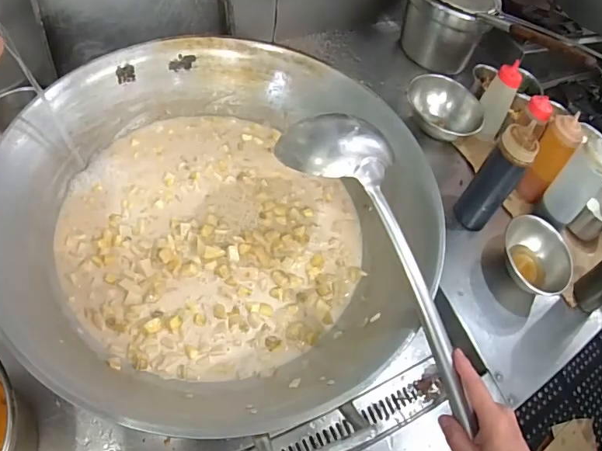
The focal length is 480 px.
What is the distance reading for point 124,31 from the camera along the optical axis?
758 mm

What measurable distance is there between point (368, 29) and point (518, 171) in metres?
0.583

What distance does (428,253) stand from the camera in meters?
0.536

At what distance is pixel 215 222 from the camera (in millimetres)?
602

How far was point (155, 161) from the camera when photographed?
64.4 centimetres

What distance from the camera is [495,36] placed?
1.183 m

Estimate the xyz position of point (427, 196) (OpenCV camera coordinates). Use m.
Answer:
(0.156, -0.037, 0.571)

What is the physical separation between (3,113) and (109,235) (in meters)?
0.400

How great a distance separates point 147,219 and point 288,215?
0.603ft

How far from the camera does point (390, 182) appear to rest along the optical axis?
626mm

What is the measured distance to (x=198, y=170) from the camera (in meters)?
0.644

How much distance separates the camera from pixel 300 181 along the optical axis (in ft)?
2.182

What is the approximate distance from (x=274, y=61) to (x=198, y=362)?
1.435 ft

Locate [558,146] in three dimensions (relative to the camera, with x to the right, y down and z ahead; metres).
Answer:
(0.499, -0.154, 0.803)

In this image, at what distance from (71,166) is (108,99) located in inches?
4.43

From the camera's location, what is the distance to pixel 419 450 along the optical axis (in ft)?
1.999

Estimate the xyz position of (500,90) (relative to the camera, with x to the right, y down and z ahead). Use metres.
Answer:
(0.406, -0.264, 0.860)

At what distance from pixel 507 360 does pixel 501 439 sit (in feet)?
1.149
